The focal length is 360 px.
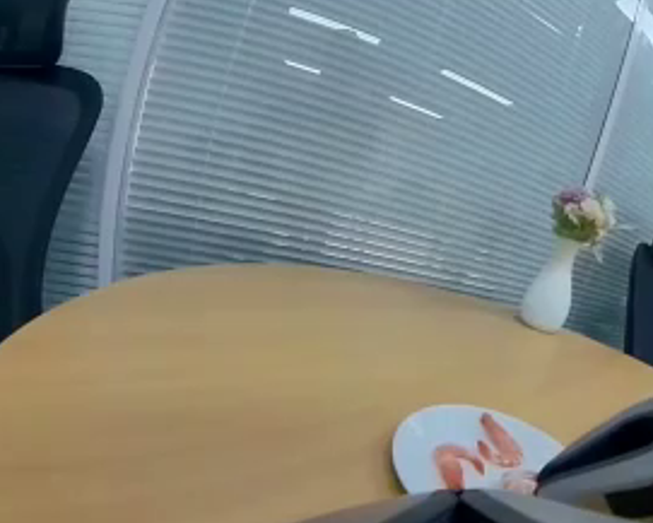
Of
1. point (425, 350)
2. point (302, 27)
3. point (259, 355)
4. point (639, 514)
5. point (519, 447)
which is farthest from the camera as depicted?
point (302, 27)

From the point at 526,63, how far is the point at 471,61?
0.488ft

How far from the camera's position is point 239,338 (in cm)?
35.9

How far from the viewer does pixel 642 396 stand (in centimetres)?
37.5

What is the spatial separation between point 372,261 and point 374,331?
377 mm

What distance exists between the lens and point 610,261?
0.87 m

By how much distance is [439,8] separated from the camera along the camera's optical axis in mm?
683

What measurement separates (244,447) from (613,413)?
406 mm

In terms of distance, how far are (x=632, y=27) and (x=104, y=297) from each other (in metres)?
1.30

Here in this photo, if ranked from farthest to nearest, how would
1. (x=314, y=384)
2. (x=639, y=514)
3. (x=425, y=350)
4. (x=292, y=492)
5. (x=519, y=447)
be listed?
(x=425, y=350) > (x=314, y=384) > (x=519, y=447) > (x=292, y=492) > (x=639, y=514)

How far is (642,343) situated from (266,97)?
42.81 inches

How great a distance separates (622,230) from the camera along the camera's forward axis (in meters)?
0.85

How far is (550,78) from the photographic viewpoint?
0.73 meters

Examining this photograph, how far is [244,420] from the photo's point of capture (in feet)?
0.79

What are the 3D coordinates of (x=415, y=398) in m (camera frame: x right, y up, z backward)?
(0.075, -0.123, -0.303)

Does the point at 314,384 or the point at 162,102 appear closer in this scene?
the point at 314,384

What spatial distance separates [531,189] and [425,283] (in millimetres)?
363

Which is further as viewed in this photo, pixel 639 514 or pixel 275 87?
pixel 275 87

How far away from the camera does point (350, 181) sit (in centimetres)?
76.5

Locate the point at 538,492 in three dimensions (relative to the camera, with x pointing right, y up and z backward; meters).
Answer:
(0.116, -0.136, -0.160)

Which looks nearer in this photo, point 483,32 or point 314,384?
point 314,384

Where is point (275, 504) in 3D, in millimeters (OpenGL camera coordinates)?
(-33, -126, -173)

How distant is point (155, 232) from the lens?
29.56 inches
